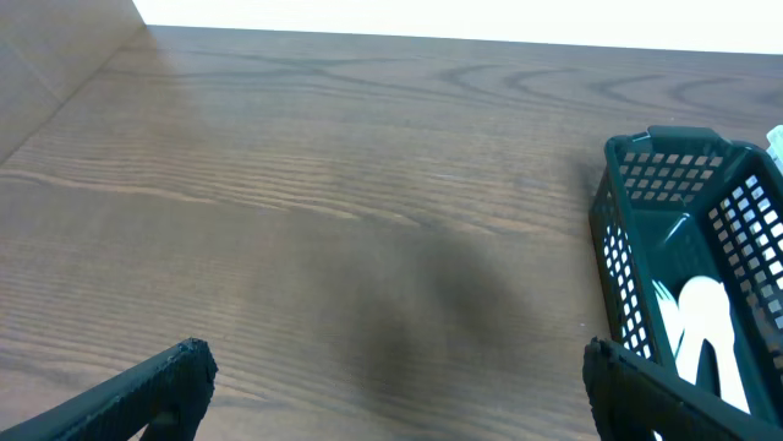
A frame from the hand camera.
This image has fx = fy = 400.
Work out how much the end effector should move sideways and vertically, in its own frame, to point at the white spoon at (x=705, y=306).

right: 25.2 cm, then down: 13.0 cm

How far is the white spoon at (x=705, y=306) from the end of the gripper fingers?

33.9 cm

